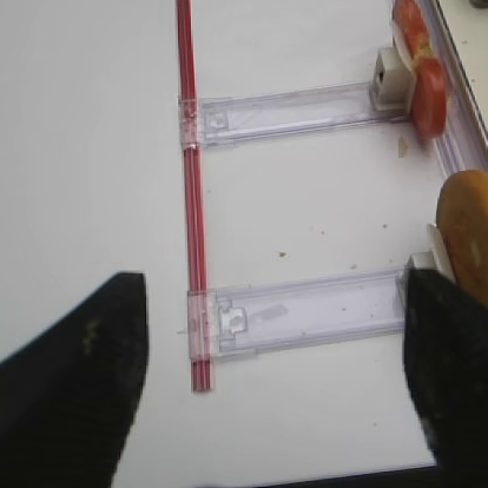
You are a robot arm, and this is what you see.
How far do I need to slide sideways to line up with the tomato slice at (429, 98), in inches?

3.6 inches right, roughly.

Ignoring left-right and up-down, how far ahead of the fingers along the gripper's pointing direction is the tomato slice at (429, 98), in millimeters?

Something like 225 millimeters.

